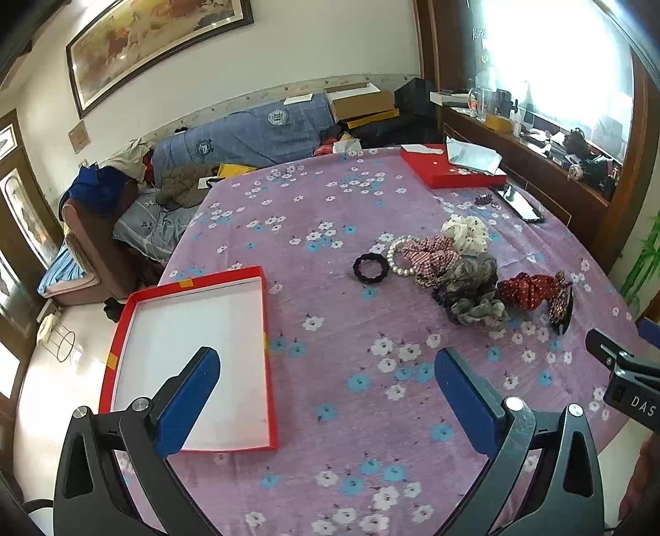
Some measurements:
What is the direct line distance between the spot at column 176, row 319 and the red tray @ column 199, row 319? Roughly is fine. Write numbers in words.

Five centimetres

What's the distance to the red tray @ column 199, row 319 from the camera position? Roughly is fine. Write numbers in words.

Thirty-four centimetres

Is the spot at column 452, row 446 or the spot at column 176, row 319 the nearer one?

The spot at column 452, row 446

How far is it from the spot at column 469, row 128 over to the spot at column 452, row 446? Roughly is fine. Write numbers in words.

One hundred fifteen centimetres

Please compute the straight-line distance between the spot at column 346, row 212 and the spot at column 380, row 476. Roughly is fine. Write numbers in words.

Forty-five centimetres

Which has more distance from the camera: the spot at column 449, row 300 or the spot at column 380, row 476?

The spot at column 449, row 300

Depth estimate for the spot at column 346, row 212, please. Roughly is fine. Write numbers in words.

Fifty centimetres

